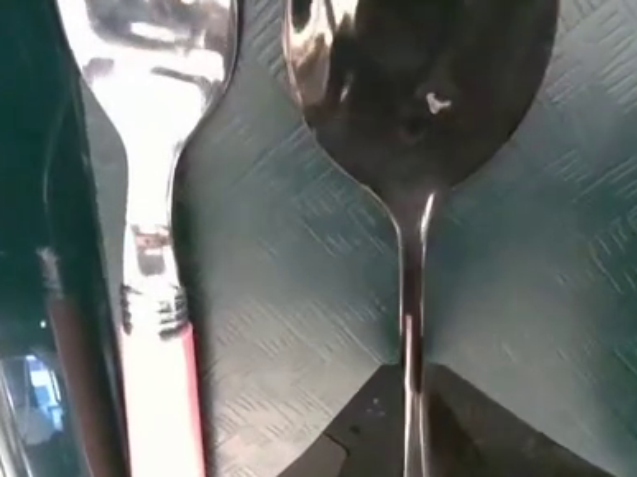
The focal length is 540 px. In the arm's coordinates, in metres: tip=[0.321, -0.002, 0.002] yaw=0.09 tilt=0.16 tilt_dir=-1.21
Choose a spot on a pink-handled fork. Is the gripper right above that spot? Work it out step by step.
Pink-handled fork: pixel (163, 374)
Going straight down, the gripper lands at: (406, 361)
Gap right in the picture ≈ -0.051 m
Gap up in the picture ≈ 0.003 m
Picture right, in the arm's axes = (cos(yaw), sin(yaw)) = (cos(0.09), sin(0.09)) = (0.996, 0.090)
Picture up, in the arm's axes = (-sin(yaw), cos(yaw)) = (-0.090, 0.996)
Move = gap right × picture right + gap up × picture up = -0.051 × (0.996, 0.090) + 0.003 × (-0.090, 0.996) = (-0.051, -0.002) m
Target = tip + move = (0.321, -0.002) + (-0.051, -0.002) = (0.270, -0.004) m
Distance to move = √((-0.051)² + (-0.002)²) = 0.051 m
Lined up (within 0.02 m)? 0.051 ≥ 0.02, so no
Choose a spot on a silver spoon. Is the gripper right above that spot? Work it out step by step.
Silver spoon: pixel (409, 94)
Going straight down, the gripper lands at: (406, 361)
Gap right in the picture ≈ -0.002 m
Gap up in the picture ≈ 0.056 m
Picture right, in the arm's axes = (cos(yaw), sin(yaw)) = (cos(0.09), sin(0.09)) = (0.996, 0.090)
Picture up, in the arm's axes = (-sin(yaw), cos(yaw)) = (-0.090, 0.996)
Move = gap right × picture right + gap up × picture up = -0.002 × (0.996, 0.090) + 0.056 × (-0.090, 0.996) = (-0.007, 0.056) m
Target = tip + move = (0.321, -0.002) + (-0.007, 0.056) = (0.314, 0.054) m
Distance to move = √((-0.007)² + 0.056²) = 0.056 m
Lined up (within 0.02 m)? 0.056 ≥ 0.02, so no
